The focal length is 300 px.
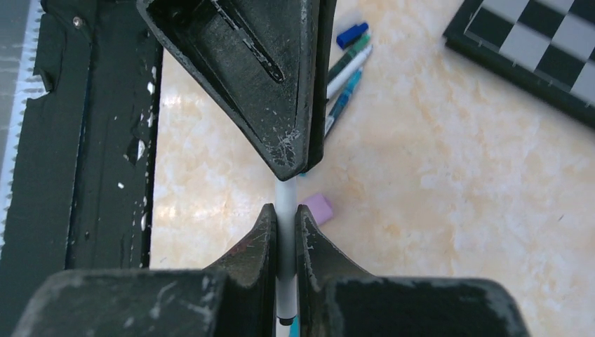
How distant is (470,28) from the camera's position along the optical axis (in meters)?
0.281

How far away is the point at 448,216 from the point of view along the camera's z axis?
0.266 m

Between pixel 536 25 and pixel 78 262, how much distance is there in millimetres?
462

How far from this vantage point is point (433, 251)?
0.259m

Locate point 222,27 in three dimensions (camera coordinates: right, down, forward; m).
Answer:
(-0.027, -0.052, 0.109)

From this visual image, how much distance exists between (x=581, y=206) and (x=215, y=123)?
1.112 ft

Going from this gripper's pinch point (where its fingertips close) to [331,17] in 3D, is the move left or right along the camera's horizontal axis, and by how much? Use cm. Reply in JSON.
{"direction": "right", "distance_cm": 1.8}

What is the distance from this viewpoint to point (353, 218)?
26.5 centimetres

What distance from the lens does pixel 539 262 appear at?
258 mm

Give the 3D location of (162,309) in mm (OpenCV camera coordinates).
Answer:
(-14, 15, 32)

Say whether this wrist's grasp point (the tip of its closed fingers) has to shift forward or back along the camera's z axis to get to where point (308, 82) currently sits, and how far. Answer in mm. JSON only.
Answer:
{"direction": "back", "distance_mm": 45}

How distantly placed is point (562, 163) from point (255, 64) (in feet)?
1.019

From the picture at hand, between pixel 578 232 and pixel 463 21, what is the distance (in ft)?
0.706

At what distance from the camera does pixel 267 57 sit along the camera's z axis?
0.106 m

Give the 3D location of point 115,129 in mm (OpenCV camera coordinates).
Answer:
(-168, -38, 277)

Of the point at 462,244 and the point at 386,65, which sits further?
the point at 386,65

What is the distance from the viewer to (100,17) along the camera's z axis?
0.297 meters

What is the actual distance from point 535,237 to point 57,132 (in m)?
0.435

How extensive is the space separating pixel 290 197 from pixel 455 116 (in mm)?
227

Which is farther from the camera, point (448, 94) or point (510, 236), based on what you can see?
point (448, 94)

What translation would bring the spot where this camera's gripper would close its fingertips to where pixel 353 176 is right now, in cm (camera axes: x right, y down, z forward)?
(5.4, -1.5, 12.3)

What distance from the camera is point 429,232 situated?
0.862 ft

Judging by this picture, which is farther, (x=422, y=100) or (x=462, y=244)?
(x=422, y=100)

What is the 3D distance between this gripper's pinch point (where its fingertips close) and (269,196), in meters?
0.121

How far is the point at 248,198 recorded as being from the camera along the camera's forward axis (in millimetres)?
268
